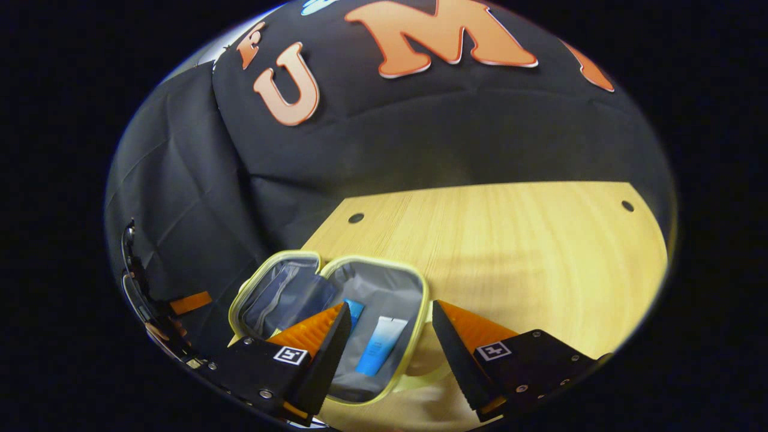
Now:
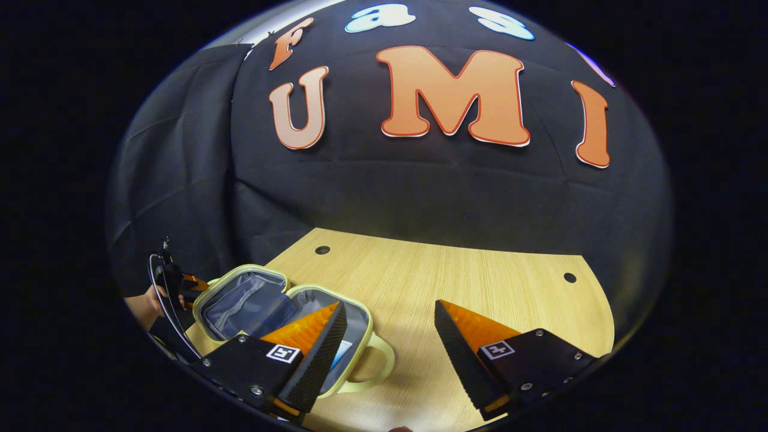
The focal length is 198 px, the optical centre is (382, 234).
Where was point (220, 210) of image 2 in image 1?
[240, 208]
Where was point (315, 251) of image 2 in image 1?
[349, 221]
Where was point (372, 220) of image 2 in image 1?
[403, 173]
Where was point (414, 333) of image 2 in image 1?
[482, 288]
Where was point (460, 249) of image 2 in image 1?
[507, 187]
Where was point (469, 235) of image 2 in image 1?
[512, 169]
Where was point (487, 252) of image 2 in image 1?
[535, 187]
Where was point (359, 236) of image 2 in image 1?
[394, 195]
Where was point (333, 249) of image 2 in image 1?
[367, 214]
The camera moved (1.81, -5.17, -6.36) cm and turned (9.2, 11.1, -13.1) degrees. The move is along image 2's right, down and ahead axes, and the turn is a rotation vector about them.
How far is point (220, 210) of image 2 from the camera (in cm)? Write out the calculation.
In image 1: (240, 208)
Lens distortion: too large to triangulate
Depth by eye ≈ 57.6 cm
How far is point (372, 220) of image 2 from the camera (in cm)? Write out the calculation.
In image 1: (403, 173)
Lens distortion: too large to triangulate
Depth by eye ≈ 64.1 cm
